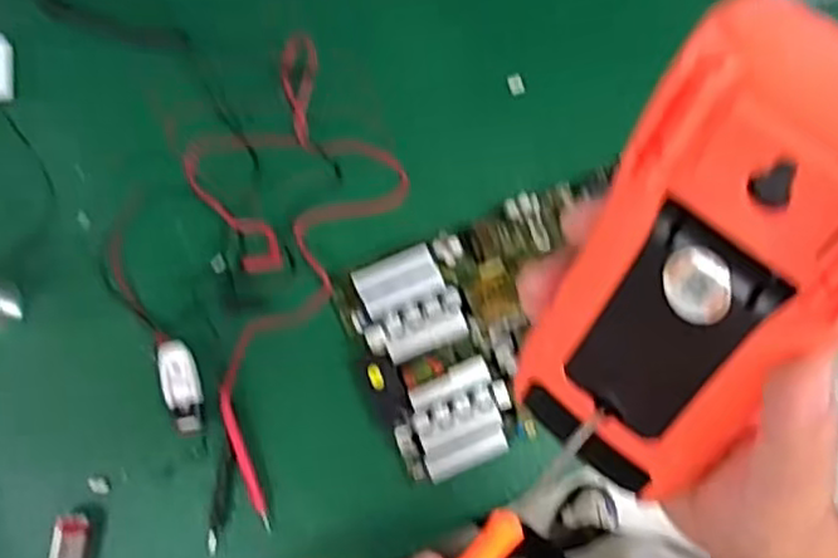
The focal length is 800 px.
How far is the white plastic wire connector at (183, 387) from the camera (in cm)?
69.7
